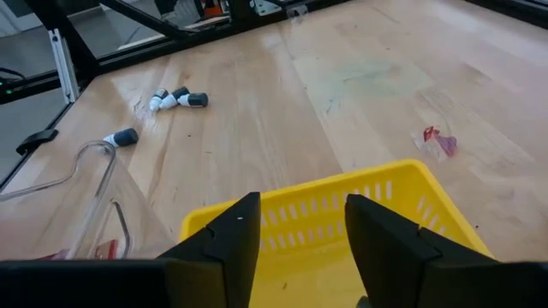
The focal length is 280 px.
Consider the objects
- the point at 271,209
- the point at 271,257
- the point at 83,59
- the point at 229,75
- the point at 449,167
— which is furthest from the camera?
the point at 83,59

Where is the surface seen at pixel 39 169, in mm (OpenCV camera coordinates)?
(-325, 19, 377)

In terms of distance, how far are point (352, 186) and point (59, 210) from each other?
320mm

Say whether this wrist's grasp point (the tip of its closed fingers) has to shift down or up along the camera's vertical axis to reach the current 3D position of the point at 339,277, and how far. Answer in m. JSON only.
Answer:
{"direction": "down", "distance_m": 0.062}

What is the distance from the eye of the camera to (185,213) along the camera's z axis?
0.258 metres

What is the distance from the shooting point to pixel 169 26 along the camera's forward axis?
0.581 m

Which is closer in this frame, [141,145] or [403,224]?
[403,224]

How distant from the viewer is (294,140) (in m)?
0.298

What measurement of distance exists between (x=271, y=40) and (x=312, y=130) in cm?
30.0

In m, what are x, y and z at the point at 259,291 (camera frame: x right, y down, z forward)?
(-0.011, 0.093, 0.188)

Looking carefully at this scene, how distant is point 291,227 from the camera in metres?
0.190

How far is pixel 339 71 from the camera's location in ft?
1.259

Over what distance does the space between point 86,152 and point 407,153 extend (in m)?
0.405

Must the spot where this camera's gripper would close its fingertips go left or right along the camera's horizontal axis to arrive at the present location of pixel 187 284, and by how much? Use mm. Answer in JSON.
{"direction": "left", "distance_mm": 24}

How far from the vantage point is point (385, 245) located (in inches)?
2.92

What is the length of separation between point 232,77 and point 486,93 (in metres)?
0.337

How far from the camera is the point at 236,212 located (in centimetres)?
8.5

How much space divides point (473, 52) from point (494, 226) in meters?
0.254

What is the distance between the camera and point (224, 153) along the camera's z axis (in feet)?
1.016

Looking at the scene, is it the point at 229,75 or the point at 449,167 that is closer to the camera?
the point at 449,167

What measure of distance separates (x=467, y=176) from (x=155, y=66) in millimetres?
575

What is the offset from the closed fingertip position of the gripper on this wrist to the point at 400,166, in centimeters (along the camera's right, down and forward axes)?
(6.6, -1.2, 6.0)

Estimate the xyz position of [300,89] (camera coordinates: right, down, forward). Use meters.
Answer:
(0.034, -0.089, 0.372)

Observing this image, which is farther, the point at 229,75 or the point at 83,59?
the point at 83,59

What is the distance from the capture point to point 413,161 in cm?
16.8

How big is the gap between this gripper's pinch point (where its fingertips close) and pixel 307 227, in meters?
0.088

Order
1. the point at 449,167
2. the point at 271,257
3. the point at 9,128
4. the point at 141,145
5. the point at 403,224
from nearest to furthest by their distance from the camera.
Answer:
1. the point at 403,224
2. the point at 271,257
3. the point at 449,167
4. the point at 141,145
5. the point at 9,128
